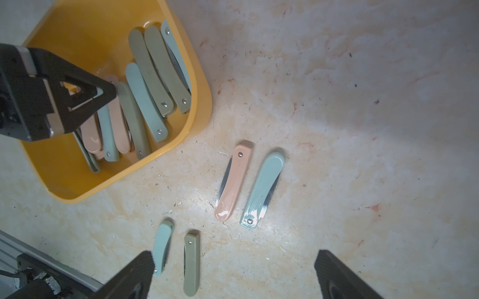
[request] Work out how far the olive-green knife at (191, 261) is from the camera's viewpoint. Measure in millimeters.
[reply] 247 mm
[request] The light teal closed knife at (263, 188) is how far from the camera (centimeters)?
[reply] 19.9 cm
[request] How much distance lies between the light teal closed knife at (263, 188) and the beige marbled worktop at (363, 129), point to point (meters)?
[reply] 0.119 m
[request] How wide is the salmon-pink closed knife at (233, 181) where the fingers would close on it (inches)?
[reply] 1.0 in
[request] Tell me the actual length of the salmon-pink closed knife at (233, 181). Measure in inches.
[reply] 3.9 in
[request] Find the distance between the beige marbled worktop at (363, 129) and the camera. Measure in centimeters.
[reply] 17.1 cm
